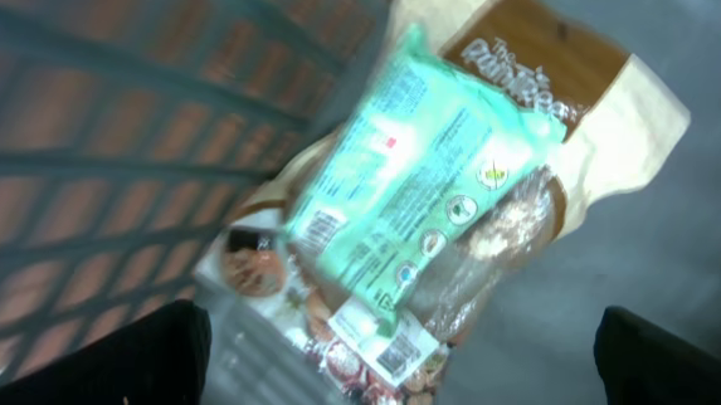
1. Check whether the end effector's approach axis comes within 0.96 centimetres of the teal packet at pixel (439, 141). Return a boolean.
False
2. How far away from the viewer does the teal packet at pixel (439, 141) sit (centimetres)? Roughly is fine.
16
3. how far is the white printed label at pixel (394, 355) off the gripper line vertically in the hand cam
In centimetres, please. Roughly is fine. Positive means up.
-10
